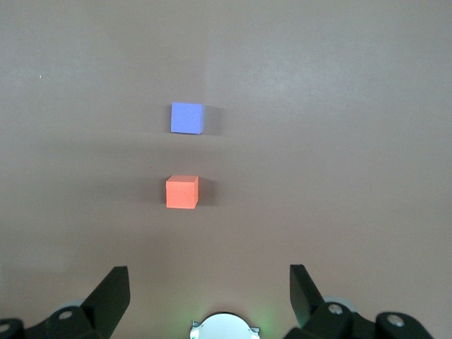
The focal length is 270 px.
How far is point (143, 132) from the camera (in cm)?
63.1
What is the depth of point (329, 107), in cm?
59.9
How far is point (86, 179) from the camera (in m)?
0.664
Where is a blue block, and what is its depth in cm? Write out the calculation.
Location: (187, 116)
Edges: (171, 117), (202, 119)
Apparent span = sqrt((202 - 171)^2 + (119 - 117)^2) = 31 px
True span: about 6.4 cm
Depth = focal length * true span / apparent span = 270 * 6.4 / 31 = 55.7 cm
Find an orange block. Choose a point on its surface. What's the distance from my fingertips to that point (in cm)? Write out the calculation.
Where the fingertips would meet: pixel (209, 270), depth: about 16.4 cm
Orange block: pixel (181, 186), depth: about 59.1 cm
Forward = object depth - fingertip depth = 59.1 - 16.4 = 42.7 cm
Right of the fingertips: about -9.0 cm
Down from the fingertips: about -2.5 cm
Straight-line distance = sqrt(forward^2 + right^2 + down^2) = sqrt(42.7^2 + (-9.0)^2 + (-2.5)^2) = 43.7 cm
